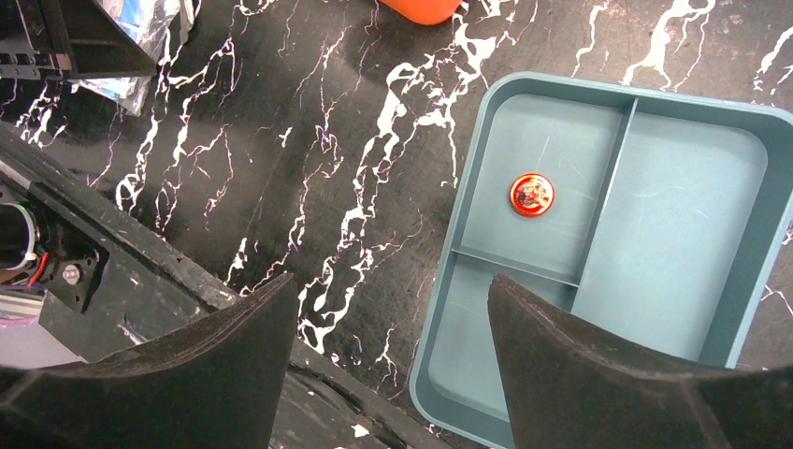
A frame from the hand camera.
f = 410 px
Question: Operator question: is the teal tray at pixel (673, 215) to the gripper's left in this view?
Answer: no

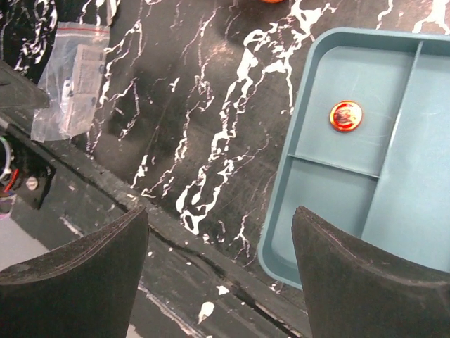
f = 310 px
Question: Operator question: is the teal tray at pixel (439, 162) to the gripper's left in this view?
Answer: no

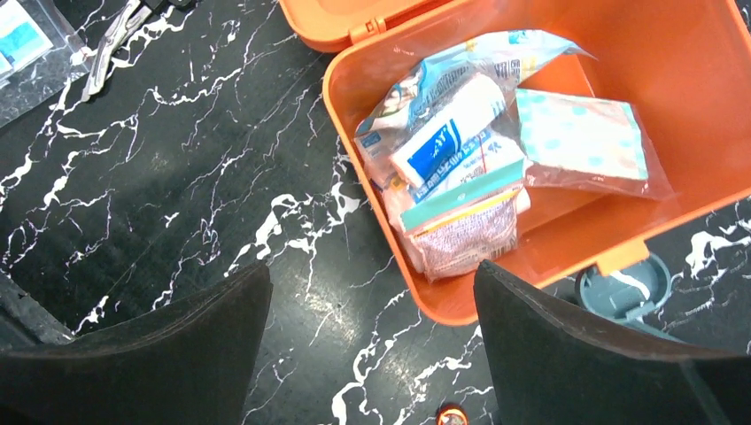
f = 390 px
Question: Operator question: is the open medicine kit at pixel (682, 71) to the gripper's left in this view?
Answer: no

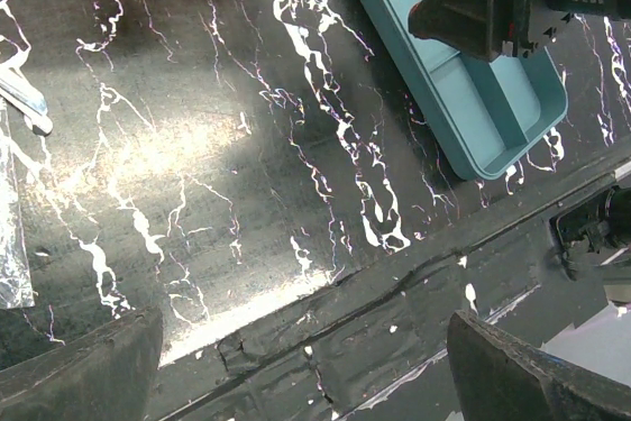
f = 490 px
Question: Operator question: is the tray at pixel (494, 110) to the gripper's left in this view?
Answer: no

